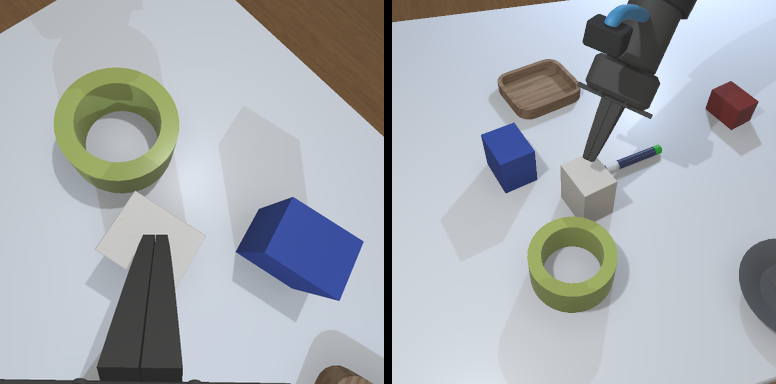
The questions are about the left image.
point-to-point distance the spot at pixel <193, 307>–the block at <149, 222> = 0.11 m.
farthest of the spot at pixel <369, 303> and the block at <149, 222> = The spot at pixel <369, 303>.
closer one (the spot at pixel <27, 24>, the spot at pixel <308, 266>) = The spot at pixel <308, 266>.
